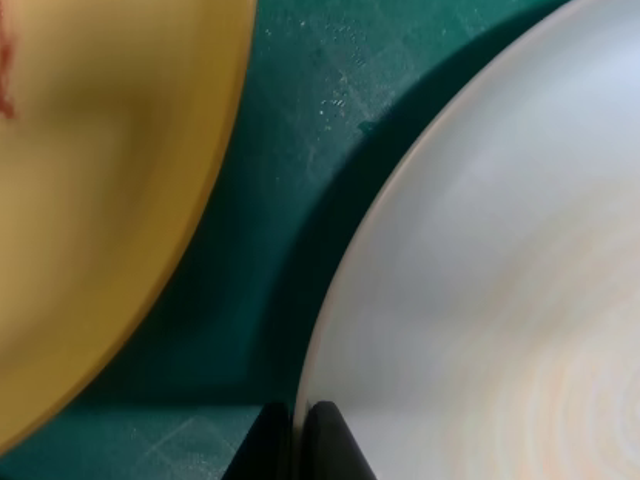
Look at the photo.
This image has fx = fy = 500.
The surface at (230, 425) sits 10.5 centimeters from the camera.
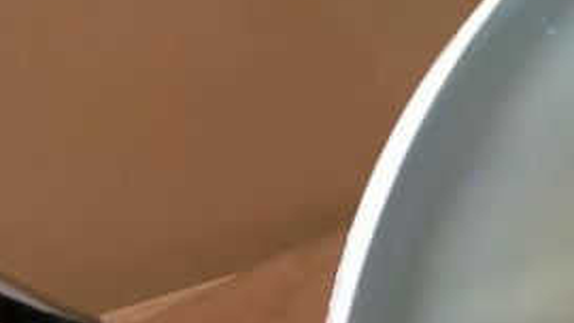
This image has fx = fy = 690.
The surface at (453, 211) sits 11.6 centimeters from the camera.
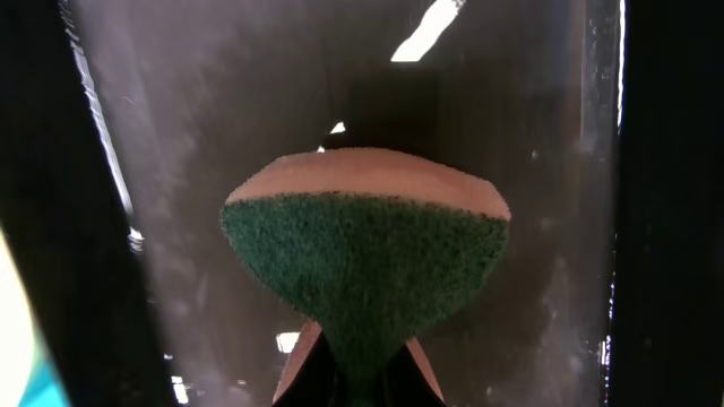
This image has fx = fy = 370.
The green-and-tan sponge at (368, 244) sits 7.0 centimeters from the camera.
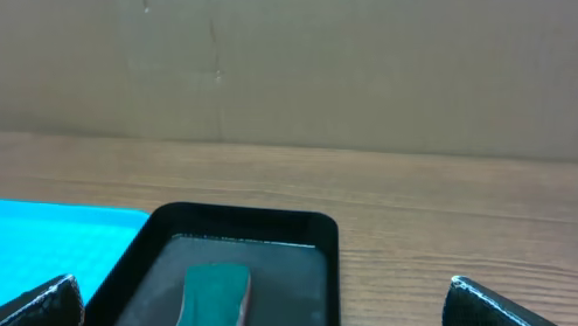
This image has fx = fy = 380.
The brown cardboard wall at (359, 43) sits 54.7 centimeters from the camera.
